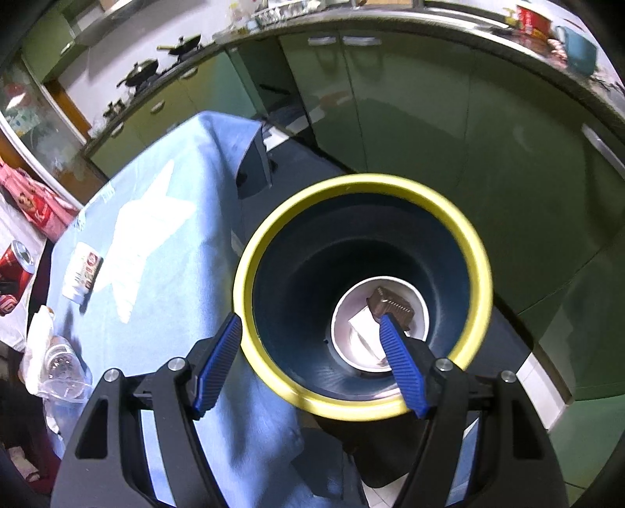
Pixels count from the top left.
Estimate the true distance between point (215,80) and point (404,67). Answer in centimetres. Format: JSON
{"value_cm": 156.5}
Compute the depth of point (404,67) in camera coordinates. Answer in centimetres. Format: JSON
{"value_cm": 40.1}
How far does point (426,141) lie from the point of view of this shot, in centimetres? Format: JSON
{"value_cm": 54.1}
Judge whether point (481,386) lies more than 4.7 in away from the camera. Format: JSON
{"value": false}
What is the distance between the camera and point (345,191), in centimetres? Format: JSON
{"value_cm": 24.7}
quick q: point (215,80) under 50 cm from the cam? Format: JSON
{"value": false}
